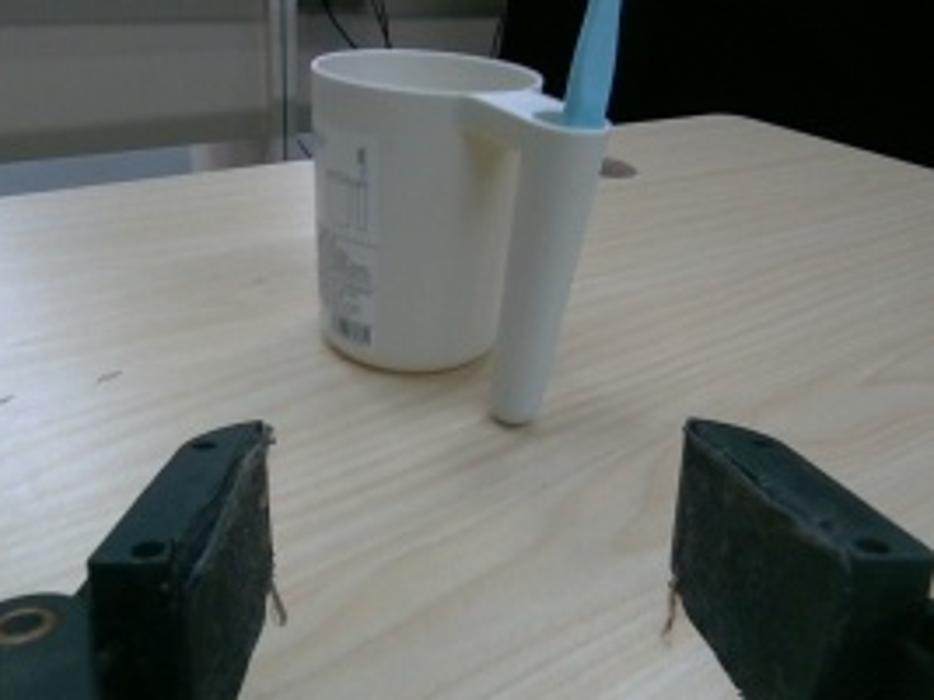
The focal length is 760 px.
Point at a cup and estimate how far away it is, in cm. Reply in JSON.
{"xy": [456, 173], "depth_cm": 23.0}
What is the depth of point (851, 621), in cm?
6.9
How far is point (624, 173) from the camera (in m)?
0.51
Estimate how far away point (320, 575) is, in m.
0.19
